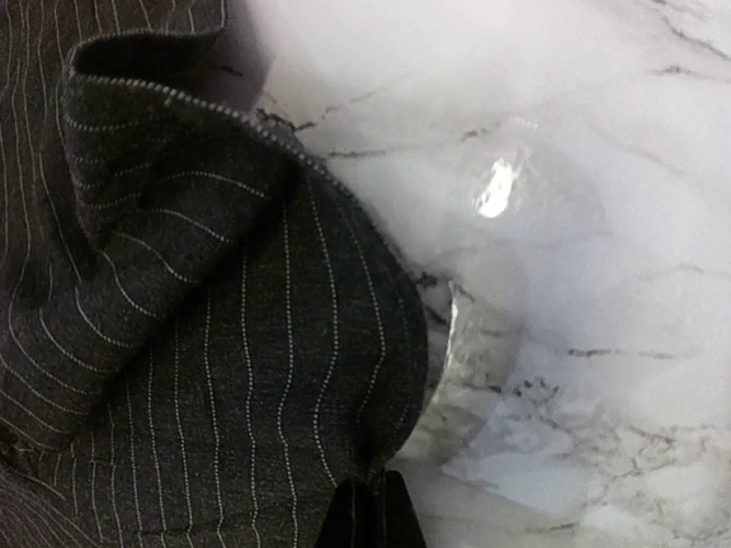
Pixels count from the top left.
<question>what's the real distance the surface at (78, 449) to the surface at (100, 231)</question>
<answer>3.3 in</answer>
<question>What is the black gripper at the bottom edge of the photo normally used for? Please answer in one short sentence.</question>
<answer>It is used for grasping and holding things.</answer>
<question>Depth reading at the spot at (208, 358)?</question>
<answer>4.3 in</answer>
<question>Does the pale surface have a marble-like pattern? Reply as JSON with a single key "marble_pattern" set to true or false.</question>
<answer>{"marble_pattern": true}</answer>
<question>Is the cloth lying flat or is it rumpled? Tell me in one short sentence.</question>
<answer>The cloth is rumpled, with part of it folded over.</answer>
